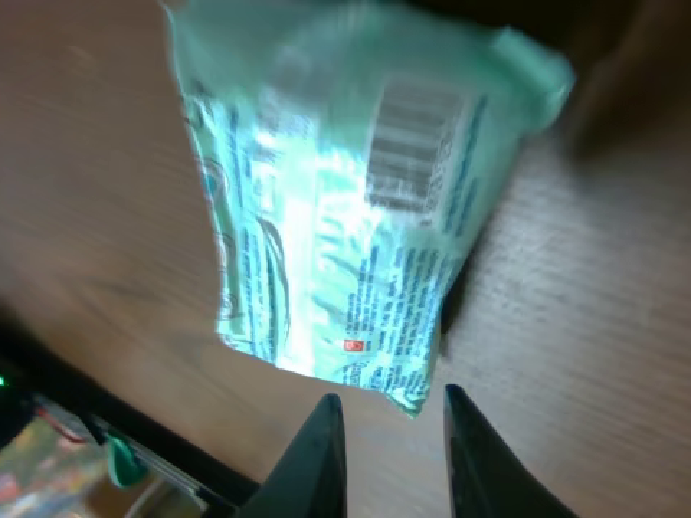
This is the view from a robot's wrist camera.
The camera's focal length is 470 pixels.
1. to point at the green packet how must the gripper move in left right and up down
Left: 0.2 cm, then up: 6.2 cm
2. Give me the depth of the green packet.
7.6 cm
